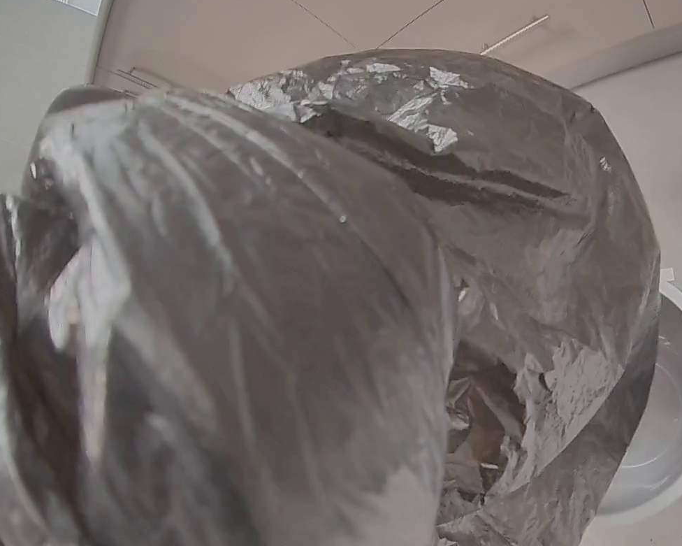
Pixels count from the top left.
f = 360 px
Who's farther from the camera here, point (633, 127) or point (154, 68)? Point (154, 68)
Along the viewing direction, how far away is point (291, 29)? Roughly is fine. Around 24 inches
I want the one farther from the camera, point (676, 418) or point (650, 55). Point (650, 55)
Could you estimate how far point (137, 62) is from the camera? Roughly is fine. Around 27 inches
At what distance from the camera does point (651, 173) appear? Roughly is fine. Around 18 inches
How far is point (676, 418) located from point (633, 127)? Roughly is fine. Around 19 inches
